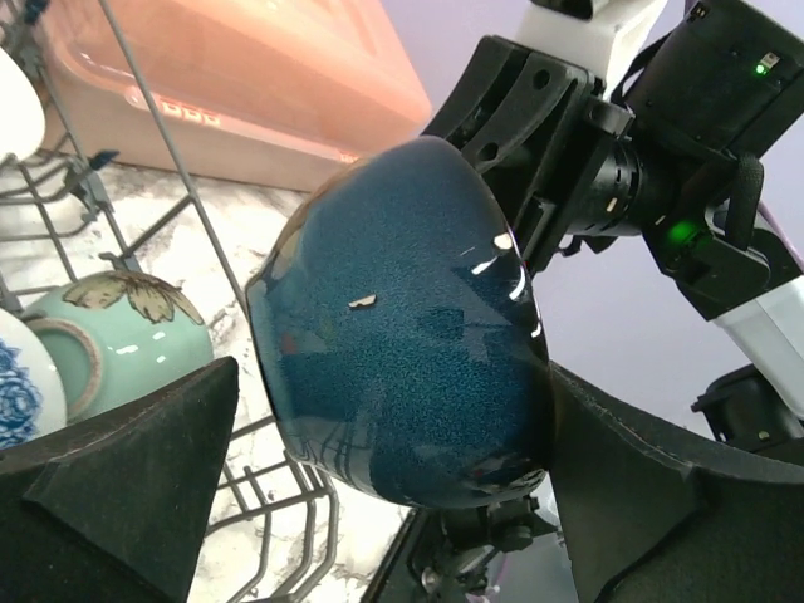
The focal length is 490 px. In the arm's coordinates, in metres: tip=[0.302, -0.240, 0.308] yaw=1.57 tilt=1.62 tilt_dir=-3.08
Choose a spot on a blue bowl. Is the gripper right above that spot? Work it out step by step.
Blue bowl: at (400, 344)
Where the gripper would land: (1, 570)
Offset right in the picture ≈ -0.022 m (measured parallel to the ground, though from here the point appears right of the landing spot)
Offset up in the picture ≈ -0.018 m (measured parallel to the ground, though from here the point appears above the landing spot)
Picture right, in the arm's axes = (cos(yaw), sin(yaw)) = (cos(1.57), sin(1.57)) = (0.001, 1.000)
Picture up, in the arm's axes = (-sin(yaw), cos(yaw)) = (-1.000, 0.001)
Move = offset right × picture right + offset up × picture up = -0.022 × (0.001, 1.000) + (-0.018) × (-1.000, 0.001) = (0.018, -0.022) m
Target = tip + move = (0.302, -0.240) + (0.018, -0.022) = (0.320, -0.262) m
Length of the move = √(0.018² + (-0.022)²) = 0.028 m
Lined up (within 0.02 m)? 0.028 ≥ 0.02, so no
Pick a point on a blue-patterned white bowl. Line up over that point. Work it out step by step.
Blue-patterned white bowl: at (32, 392)
Where the gripper would land: (1, 570)
Offset right in the picture ≈ -0.055 m (measured parallel to the ground, though from here the point appears right of the landing spot)
Offset up in the picture ≈ 0.035 m
Picture right, in the arm's axes = (cos(yaw), sin(yaw)) = (cos(1.57), sin(1.57)) = (0.001, 1.000)
Picture up, in the arm's axes = (-sin(yaw), cos(yaw)) = (-1.000, 0.001)
Move = offset right × picture right + offset up × picture up = -0.055 × (0.001, 1.000) + 0.035 × (-1.000, 0.001) = (-0.035, -0.055) m
Target = tip + move = (0.302, -0.240) + (-0.035, -0.055) = (0.267, -0.295) m
Length of the move = √((-0.035)² + (-0.055)²) = 0.065 m
Lined up before the move (within 0.02 m)? 0.065 ≥ 0.02, so no
